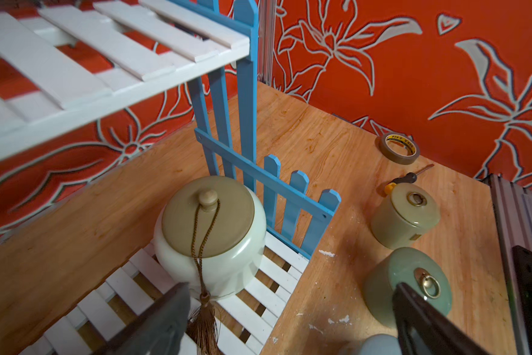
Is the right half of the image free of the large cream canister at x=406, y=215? no
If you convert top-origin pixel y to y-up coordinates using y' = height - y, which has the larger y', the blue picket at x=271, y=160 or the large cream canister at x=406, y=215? the blue picket
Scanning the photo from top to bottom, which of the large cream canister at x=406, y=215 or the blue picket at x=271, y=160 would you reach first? the blue picket
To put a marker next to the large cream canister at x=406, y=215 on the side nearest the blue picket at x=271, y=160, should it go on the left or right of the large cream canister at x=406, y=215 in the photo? left
